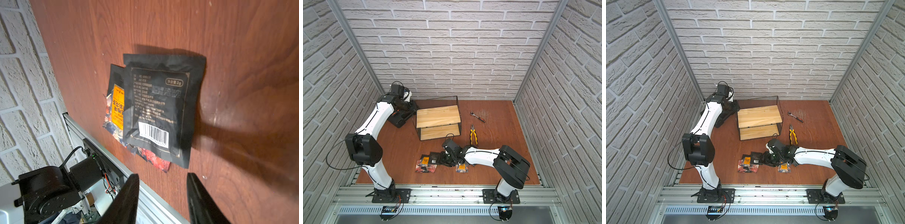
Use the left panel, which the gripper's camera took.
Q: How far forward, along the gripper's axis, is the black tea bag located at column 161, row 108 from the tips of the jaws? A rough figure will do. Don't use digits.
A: Four centimetres.
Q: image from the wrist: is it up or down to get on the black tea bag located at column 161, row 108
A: Up.
